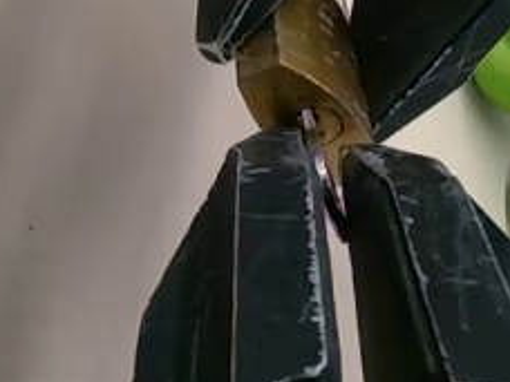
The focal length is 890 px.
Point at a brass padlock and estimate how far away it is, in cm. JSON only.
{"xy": [298, 61], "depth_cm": 11.2}
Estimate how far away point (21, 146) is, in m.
0.203
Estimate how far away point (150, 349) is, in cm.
6.7
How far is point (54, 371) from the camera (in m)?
0.189
